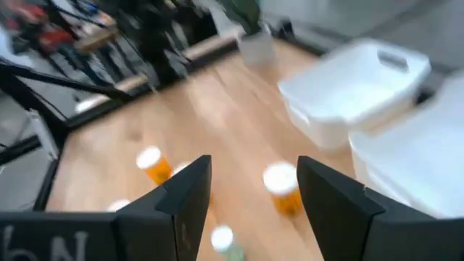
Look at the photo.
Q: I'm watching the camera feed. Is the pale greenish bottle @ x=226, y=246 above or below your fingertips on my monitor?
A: Below.
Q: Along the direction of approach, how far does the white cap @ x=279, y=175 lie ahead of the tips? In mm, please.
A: 161 millimeters.
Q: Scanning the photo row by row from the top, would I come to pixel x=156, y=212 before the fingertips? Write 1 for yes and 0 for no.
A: 0.
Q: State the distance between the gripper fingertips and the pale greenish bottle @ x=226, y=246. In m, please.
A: 0.183 meters.
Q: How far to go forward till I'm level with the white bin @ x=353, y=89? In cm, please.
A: 36.4 centimeters.
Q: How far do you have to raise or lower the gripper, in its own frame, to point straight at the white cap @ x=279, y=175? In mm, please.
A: Down by 102 millimeters.
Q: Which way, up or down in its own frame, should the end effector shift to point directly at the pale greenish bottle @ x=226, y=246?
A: Down.
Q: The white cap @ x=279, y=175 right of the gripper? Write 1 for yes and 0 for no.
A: 1
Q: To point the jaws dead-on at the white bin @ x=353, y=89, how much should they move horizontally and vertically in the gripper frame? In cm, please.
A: Right by 23.0 centimeters, down by 3.2 centimeters.
